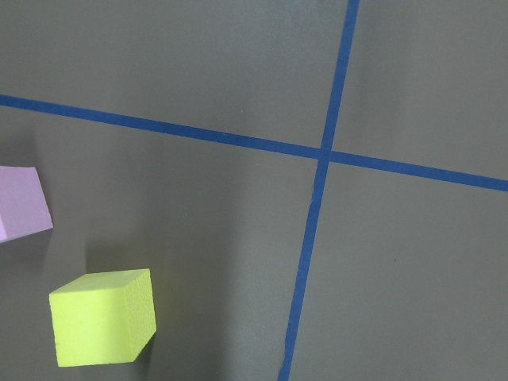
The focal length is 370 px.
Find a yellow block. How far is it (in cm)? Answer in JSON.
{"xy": [102, 317], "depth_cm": 28.5}
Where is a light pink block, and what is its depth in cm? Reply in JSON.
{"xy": [22, 202], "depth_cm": 31.7}
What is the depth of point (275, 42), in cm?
33.8
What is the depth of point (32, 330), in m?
0.356
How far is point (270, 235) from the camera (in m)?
0.347
